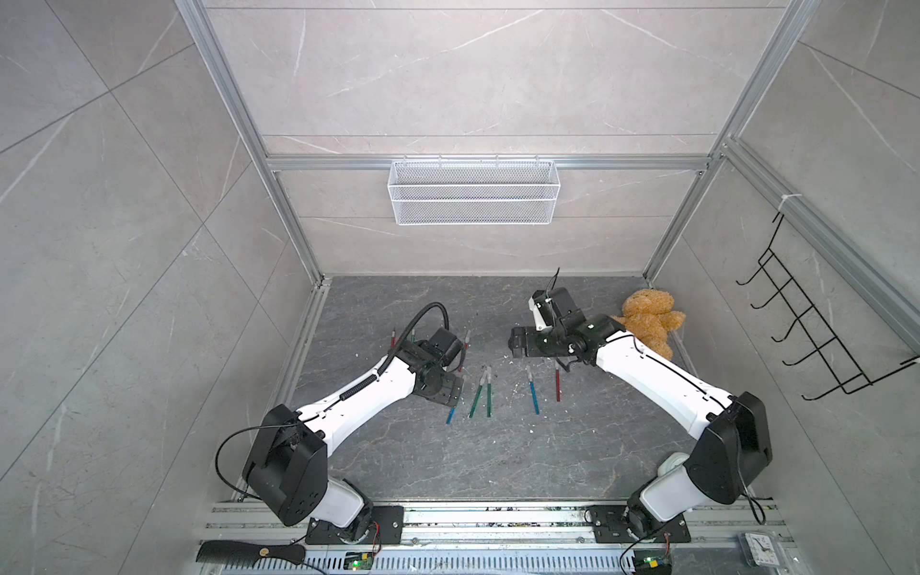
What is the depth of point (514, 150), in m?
0.930
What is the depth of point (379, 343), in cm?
105.9
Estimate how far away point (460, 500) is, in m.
0.801
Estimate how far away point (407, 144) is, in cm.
91.7
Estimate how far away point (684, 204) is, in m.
1.043
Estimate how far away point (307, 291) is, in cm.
125.9
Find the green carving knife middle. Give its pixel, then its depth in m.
(475, 402), 0.935 m
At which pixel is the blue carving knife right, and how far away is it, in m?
(528, 368), 0.997 m
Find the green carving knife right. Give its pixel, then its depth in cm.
(489, 386), 96.5 cm
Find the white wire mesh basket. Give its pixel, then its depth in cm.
(428, 196), 89.9 cm
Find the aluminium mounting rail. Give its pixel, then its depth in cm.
(436, 538), 74.3 cm
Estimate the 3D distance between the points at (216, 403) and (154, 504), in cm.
19.8
